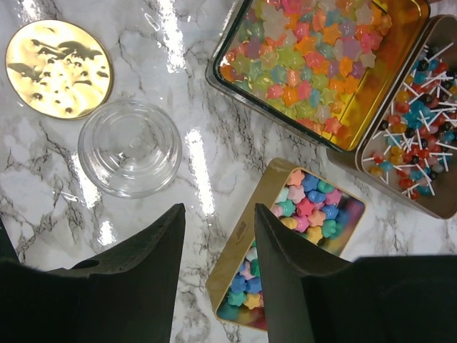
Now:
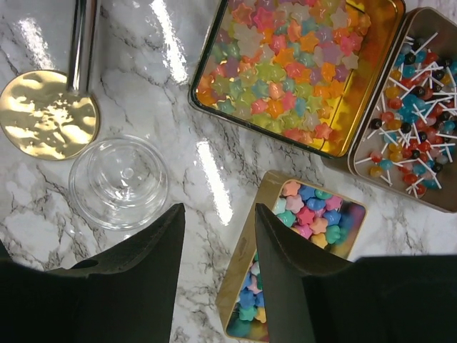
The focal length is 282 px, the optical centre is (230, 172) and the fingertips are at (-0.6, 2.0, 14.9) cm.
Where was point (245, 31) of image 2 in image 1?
[273, 12]
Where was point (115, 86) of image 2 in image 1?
[132, 49]
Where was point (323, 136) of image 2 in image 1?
[332, 130]
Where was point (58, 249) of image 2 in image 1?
[51, 213]
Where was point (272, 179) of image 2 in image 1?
[278, 167]
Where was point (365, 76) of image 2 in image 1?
[380, 76]
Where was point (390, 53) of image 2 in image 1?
[409, 56]
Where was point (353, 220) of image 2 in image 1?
[350, 216]
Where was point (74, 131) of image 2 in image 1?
[85, 91]
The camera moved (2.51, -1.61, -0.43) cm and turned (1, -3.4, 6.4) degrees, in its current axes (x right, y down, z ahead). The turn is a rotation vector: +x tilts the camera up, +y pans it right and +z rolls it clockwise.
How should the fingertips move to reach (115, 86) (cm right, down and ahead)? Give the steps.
Same point in image 1: (132, 49)
Lens distortion: small
With the camera's turn undone = (132, 49) rotated by (-1, 3.4, -6.4) degrees = (139, 68)
Disparity in x = 139 - 115 = 24 px
Pixels from centre = 139 - 230 = -91 px
Depth = (focal length · move right - pixels from centre · move ahead) / disparity = (282 · 2.51 - (-91) · (-0.43)) / 24 = (707.82 - 39.13) / 24 = 668.69 / 24 = 27.9 cm
Right of the camera ≈ -11.5 cm
Down from the camera ≈ -8.7 cm
Offset = (right, down, depth) - fingertips = (-11.5, -8.7, 27.9) - (-0.6, 2.0, 14.9) = (-10.9, -10.7, 13.0) cm
If I closed now, would that point be between the fingertips? no
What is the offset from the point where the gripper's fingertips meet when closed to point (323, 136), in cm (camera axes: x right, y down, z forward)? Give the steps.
Same point in image 1: (332, 130)
Lens distortion: small
With the camera's turn undone = (332, 130) rotated by (-1, 3.4, -6.4) degrees = (346, 122)
Disparity in x = 346 - 323 = 23 px
Pixels from centre = 346 - 230 = 116 px
Depth = (focal length · move right - pixels from centre · move ahead) / disparity = (282 · 2.51 - 116 · (-0.43)) / 23 = (707.82 - (-49.88)) / 23 = 757.7 / 23 = 32.9 cm
Right of the camera = (x - centre x) · depth / focal length = (323 - 230) · 32.9 / 282 = 10.8 cm
Down from the camera = (y - centre y) · depth / focal length = (136 - 172) · 32.9 / 282 = -4.2 cm
Offset = (right, down, depth) - fingertips = (10.8, -4.2, 32.9) - (-0.6, 2.0, 14.9) = (11.4, -6.2, 18.0) cm
If I closed now, would that point be between the fingertips? no
